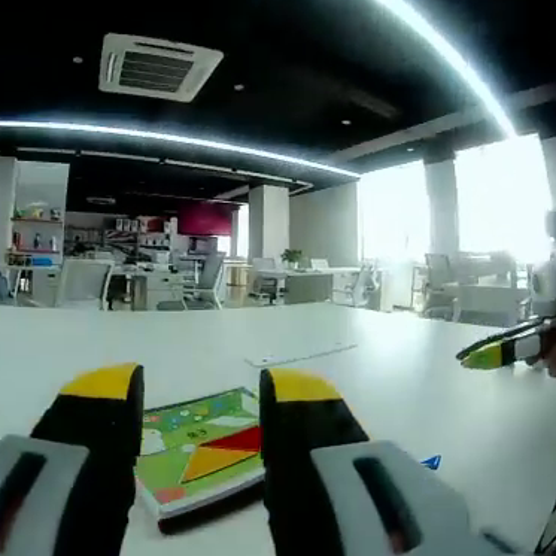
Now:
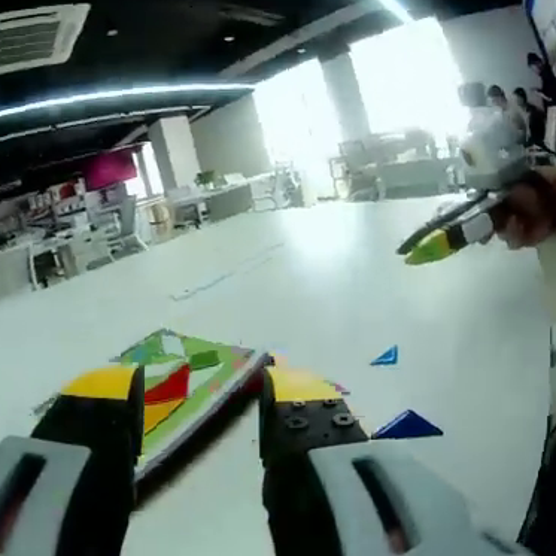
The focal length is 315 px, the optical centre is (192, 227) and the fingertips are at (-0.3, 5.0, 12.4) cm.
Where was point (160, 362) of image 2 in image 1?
[237, 416]
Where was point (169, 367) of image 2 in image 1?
[245, 423]
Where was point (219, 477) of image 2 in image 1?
[254, 530]
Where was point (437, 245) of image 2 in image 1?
[491, 354]
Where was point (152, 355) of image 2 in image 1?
[230, 408]
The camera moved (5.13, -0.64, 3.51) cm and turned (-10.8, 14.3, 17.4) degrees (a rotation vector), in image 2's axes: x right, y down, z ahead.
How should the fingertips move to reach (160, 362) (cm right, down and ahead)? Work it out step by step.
Same point in image 1: (237, 416)
Lens distortion: too large to triangulate
Estimated depth ≈ 33.9 cm
Right of the camera ≈ -3.8 cm
Down from the camera ≈ 15.7 cm
Offset = (right, down, depth) − fingertips = (-3.8, 15.7, 33.9) − (-0.3, 5.0, 12.4) = (-3.5, 10.7, 21.5) cm
Is that point where the fingertips would close? no
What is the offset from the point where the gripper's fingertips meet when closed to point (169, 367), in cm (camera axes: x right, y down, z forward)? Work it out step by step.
Same point in image 1: (245, 423)
Lens distortion: too large to triangulate
Estimated depth ≈ 32.5 cm
Right of the camera ≈ -2.6 cm
Down from the camera ≈ 15.6 cm
Offset = (right, down, depth) − fingertips = (-2.6, 15.6, 32.5) − (-0.3, 5.0, 12.4) = (-2.3, 10.6, 20.1) cm
Is that point where the fingertips would close? no
